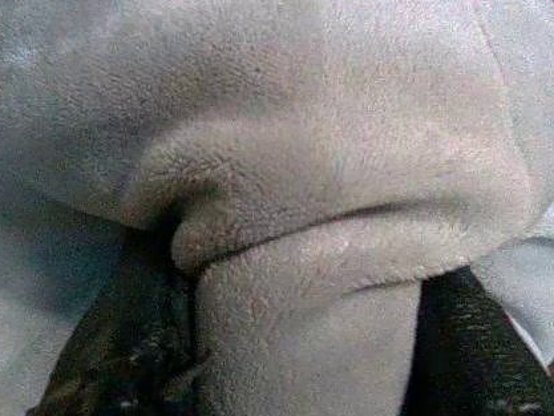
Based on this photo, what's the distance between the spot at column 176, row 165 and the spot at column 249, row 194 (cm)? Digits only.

1.0

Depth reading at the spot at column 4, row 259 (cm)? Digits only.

11.0

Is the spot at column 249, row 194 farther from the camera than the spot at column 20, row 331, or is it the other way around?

spot at column 20, row 331

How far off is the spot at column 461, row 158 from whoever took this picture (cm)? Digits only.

6.5

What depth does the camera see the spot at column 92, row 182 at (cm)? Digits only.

7.3

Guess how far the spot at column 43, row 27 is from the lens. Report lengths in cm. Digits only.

7.4

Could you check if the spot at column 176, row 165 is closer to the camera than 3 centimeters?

No

